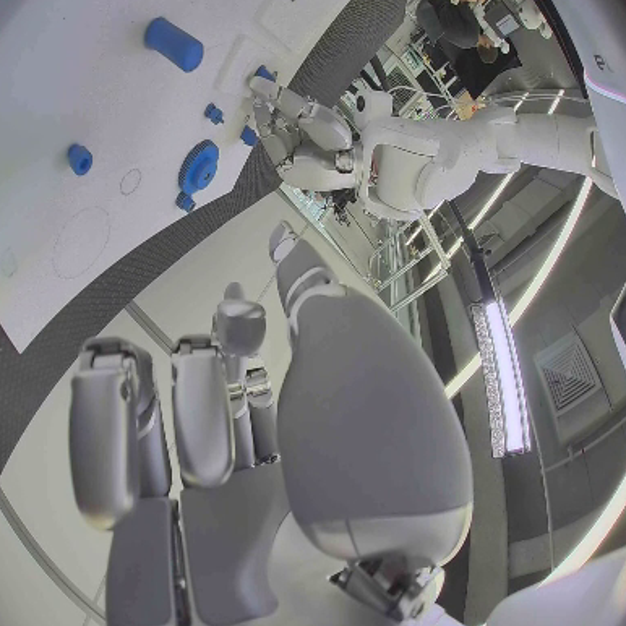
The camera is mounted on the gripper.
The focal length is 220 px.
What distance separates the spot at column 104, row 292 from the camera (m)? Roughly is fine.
0.20 metres

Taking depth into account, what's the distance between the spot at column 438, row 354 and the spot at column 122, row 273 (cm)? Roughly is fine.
284 centimetres

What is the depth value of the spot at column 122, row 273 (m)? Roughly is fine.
0.22 metres

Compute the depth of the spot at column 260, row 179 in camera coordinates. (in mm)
531 millimetres

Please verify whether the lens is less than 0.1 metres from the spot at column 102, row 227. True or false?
false

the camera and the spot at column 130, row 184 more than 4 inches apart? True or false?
true

